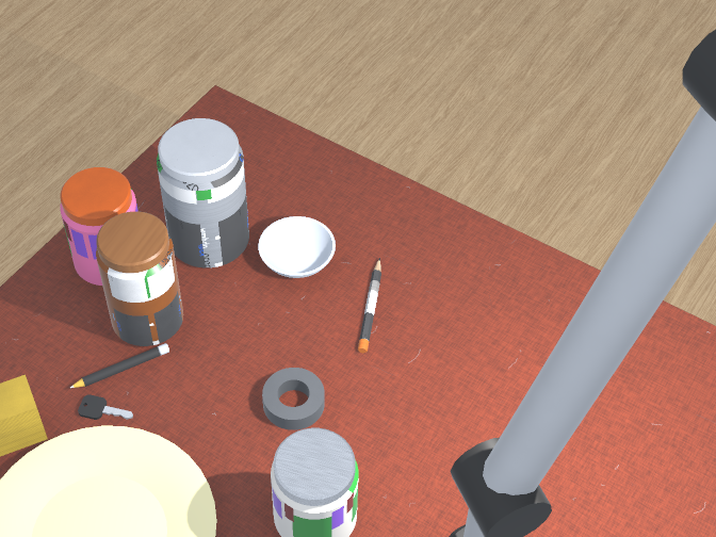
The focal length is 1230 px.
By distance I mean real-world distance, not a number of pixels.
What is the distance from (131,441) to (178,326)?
144 millimetres

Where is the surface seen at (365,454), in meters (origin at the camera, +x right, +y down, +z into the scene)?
(0.008, 0.181, 1.193)

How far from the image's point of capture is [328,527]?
3.569ft

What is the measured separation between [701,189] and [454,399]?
538mm

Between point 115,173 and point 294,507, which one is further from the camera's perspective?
point 115,173

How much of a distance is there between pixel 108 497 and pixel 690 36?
1880 millimetres

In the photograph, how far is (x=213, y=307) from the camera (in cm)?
130.1

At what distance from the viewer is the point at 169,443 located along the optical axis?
117.5cm

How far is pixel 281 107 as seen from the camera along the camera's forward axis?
2464 millimetres

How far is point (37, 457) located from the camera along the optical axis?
1.164 m

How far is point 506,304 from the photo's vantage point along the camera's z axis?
131.1 cm

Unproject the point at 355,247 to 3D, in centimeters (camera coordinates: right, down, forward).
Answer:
(-0.3, -2.3, 135.6)

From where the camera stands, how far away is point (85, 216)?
48.34 inches

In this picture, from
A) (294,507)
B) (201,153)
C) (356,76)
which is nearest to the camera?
(294,507)

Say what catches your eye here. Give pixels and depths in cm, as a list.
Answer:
- pencil (370,308): 129.2 cm
- bowl (296,246): 135.0 cm
- block (0,419): 114.2 cm

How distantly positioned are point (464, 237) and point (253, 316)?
0.256 m

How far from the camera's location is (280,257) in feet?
4.397
